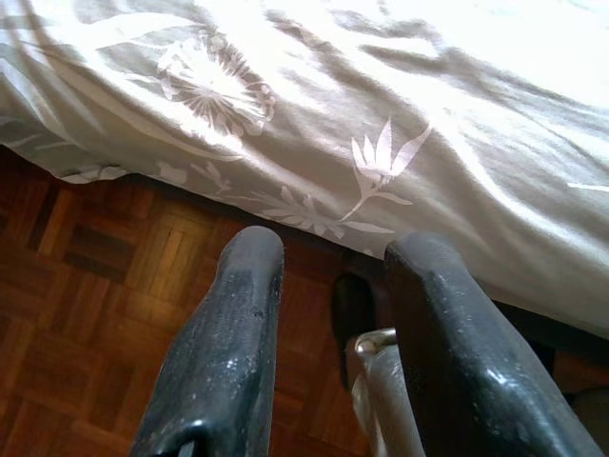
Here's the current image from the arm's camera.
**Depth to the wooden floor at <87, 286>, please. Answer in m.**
Estimated at 0.72 m.

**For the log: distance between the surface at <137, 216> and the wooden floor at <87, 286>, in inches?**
Around 6 in, point to point.

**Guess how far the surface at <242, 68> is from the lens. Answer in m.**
Approximately 0.26 m.

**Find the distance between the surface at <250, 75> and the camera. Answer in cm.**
That's 26 cm.

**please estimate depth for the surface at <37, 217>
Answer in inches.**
The depth is 29 in.

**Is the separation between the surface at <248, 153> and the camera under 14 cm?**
no

